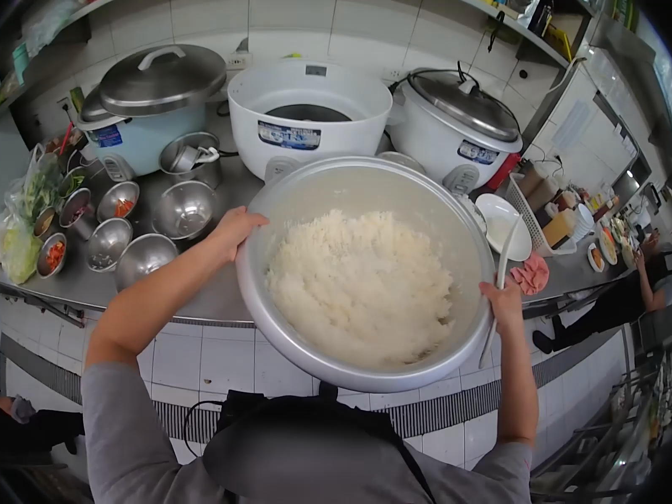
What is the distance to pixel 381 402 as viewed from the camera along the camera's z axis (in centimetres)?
122.7

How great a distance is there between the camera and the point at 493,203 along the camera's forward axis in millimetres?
731

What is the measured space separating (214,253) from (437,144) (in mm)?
636

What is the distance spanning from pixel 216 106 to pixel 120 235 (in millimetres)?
641

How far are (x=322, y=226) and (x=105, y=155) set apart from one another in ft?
2.197

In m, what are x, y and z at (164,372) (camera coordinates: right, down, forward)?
(-0.924, 0.664, 1.062)

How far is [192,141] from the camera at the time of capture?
61.5cm

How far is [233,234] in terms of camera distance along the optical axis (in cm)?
34.6

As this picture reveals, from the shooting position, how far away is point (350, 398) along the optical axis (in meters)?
1.215

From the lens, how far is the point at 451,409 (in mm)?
1266

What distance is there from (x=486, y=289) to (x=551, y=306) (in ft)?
6.824

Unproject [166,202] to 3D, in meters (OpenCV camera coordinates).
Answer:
(-0.415, -0.121, 0.528)

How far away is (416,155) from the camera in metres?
0.726

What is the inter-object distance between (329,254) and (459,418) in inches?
58.50

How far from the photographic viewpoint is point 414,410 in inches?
48.83

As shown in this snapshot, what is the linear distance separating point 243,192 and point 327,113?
37.1cm

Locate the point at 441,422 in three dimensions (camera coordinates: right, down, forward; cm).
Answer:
(65.6, 103.2, 122.3)

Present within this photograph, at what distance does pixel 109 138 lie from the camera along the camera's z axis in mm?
440
